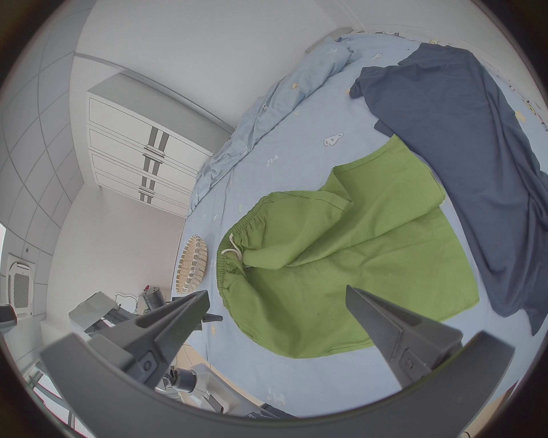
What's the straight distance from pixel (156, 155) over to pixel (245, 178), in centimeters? roughly 136.2cm
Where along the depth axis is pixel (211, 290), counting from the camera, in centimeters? roughly 48.9cm
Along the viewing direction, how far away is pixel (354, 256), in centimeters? roughly 20.0cm
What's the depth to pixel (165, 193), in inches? roughly 69.6in
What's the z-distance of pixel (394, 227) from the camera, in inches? roughly 6.5in
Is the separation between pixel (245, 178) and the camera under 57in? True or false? true
